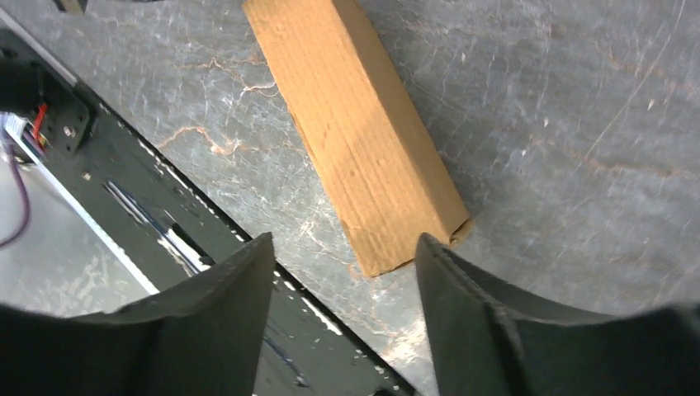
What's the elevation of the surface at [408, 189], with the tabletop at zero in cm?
Its height is 9 cm.
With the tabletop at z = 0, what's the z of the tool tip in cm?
I'd estimate 14 cm.
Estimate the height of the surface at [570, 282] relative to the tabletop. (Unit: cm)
Its height is 0 cm.
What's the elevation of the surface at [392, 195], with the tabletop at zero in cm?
It's 9 cm up.
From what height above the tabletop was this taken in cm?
It's 27 cm up.
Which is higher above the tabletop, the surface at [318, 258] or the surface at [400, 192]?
The surface at [400, 192] is higher.
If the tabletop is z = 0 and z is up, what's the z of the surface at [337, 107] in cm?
It's 9 cm up.
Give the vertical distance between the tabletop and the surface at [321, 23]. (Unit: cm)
It's 9 cm up.
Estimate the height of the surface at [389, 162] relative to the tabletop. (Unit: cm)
Its height is 9 cm.
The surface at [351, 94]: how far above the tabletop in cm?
Its height is 9 cm.
